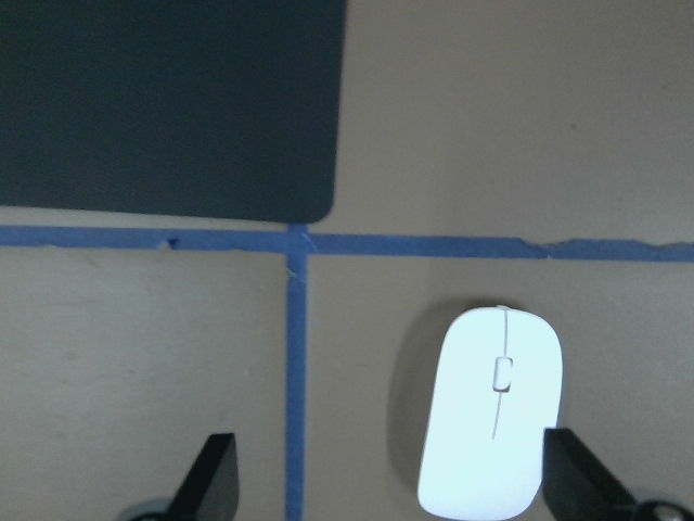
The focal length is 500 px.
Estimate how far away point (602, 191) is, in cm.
22.7
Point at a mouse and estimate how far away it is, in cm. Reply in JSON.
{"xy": [492, 413], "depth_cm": 22.7}
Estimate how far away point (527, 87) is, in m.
0.217
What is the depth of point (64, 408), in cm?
25.2
